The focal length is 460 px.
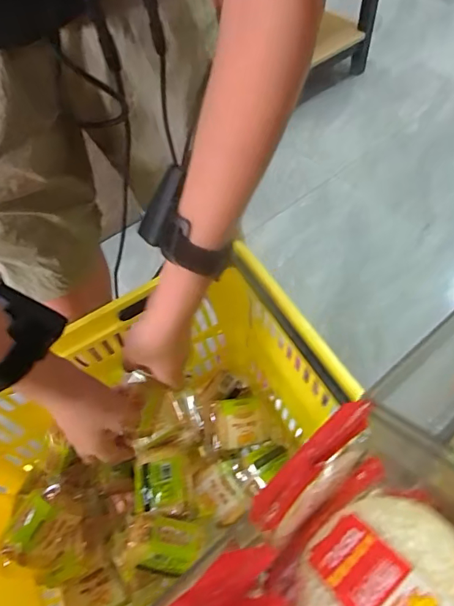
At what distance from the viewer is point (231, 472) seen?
21.73 inches

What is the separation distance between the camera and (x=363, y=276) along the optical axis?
116.4 centimetres

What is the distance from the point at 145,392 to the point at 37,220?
0.209m

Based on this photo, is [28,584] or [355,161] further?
[355,161]

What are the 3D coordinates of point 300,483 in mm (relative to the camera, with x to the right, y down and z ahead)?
(37, 91, 232)

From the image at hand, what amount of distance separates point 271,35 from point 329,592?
275mm

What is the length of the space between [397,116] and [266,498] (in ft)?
5.083

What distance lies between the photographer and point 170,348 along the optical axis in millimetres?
393

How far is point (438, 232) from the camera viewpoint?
1191mm

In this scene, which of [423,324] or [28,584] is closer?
[28,584]

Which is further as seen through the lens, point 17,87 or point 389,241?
point 389,241

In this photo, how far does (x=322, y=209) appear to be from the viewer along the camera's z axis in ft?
4.184

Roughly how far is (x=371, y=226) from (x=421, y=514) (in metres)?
1.110

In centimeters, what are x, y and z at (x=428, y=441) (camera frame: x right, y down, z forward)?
(10.5, 7.2, 23.7)

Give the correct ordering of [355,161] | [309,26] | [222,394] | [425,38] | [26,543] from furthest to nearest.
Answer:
[425,38]
[355,161]
[222,394]
[26,543]
[309,26]

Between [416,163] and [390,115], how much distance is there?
23.1cm

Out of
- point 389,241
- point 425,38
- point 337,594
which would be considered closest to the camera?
point 337,594

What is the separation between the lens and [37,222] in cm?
46.8

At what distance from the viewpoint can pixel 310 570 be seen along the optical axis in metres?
0.210

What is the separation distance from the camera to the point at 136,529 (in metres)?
0.472

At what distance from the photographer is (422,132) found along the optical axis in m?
1.496

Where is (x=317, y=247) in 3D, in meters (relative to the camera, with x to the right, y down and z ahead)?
(0.244, -0.149, 1.229)

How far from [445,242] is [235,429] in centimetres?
86.6
